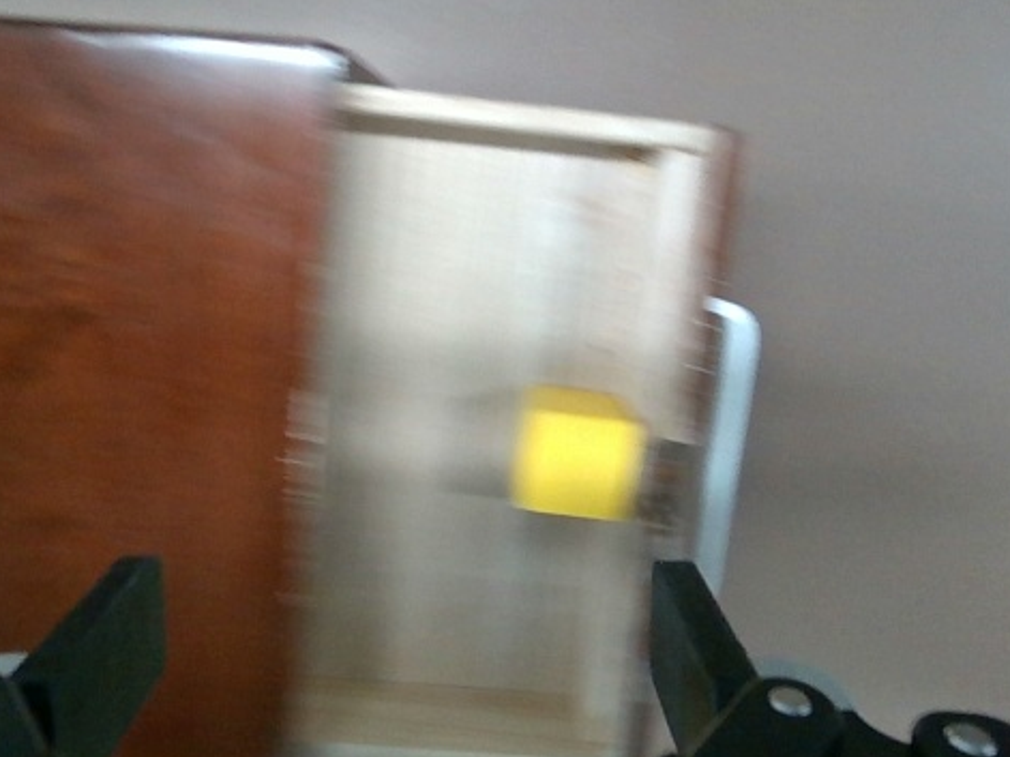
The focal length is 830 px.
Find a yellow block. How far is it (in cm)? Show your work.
Pixel: (580, 447)
Opposite edges: (519, 443), (641, 465)
Size in the image = √((641 − 519)² + (465 − 443)²) = 124 px
True size ≈ 5.7 cm
Depth = focal length × true size / size in the image = 830 × 5.7 / 124 = 38.2 cm
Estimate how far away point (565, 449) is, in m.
0.381
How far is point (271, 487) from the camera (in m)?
0.344
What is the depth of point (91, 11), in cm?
52.8
